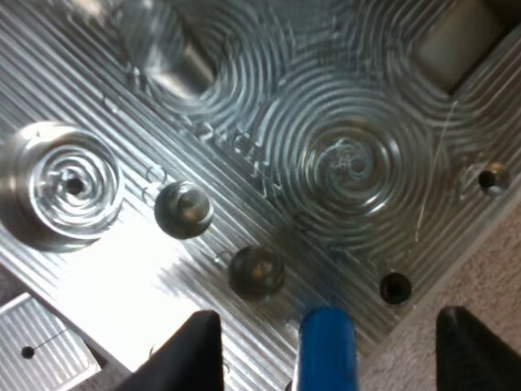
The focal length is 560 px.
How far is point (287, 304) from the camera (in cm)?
18.1
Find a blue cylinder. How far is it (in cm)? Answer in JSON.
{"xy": [326, 372], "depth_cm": 14.2}
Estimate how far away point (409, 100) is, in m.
0.178
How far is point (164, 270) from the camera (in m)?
0.179
